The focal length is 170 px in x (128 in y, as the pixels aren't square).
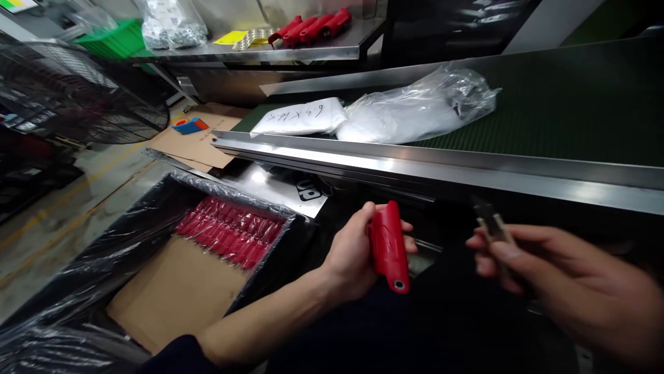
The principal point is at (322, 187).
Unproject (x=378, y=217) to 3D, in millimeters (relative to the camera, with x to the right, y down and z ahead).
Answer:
(72, 51, 211)

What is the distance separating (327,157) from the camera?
34.5 centimetres

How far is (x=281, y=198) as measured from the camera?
0.617 meters

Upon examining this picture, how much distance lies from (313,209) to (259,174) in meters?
0.323

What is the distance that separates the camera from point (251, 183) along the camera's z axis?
686mm

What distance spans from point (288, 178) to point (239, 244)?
34.6 centimetres

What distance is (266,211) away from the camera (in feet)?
1.304

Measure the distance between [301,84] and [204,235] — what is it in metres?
0.765

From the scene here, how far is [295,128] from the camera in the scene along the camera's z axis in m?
0.388

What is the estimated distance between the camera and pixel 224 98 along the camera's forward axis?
0.837m

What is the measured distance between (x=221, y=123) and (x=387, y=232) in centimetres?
97.7

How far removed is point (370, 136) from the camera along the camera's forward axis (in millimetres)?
318

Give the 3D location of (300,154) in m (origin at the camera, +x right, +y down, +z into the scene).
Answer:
(-0.049, -0.103, 0.377)

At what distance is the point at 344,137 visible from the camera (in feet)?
1.128

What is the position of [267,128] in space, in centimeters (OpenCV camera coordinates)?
(-13.0, -19.0, 39.6)

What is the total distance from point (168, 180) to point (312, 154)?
502mm

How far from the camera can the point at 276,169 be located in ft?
2.259

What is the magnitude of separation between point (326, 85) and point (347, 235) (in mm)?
630
